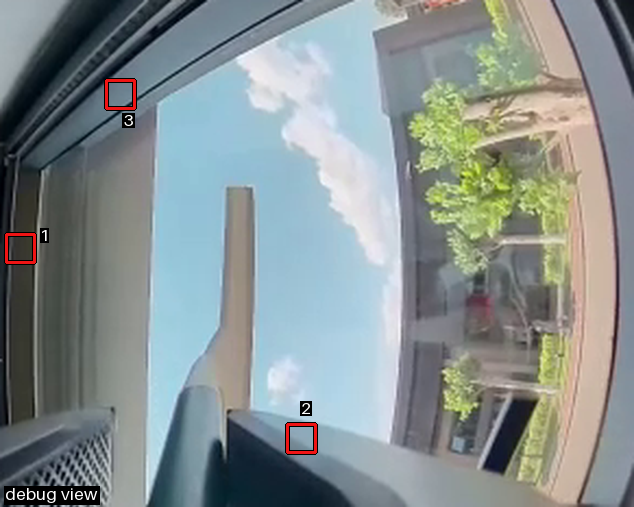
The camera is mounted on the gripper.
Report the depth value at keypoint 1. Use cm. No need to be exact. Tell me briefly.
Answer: I'd say 41 centimetres.
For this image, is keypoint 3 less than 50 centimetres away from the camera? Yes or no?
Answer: Yes.
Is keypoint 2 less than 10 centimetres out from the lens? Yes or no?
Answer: Yes.
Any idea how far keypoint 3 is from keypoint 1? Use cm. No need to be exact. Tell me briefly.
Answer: Looks like 37 centimetres.
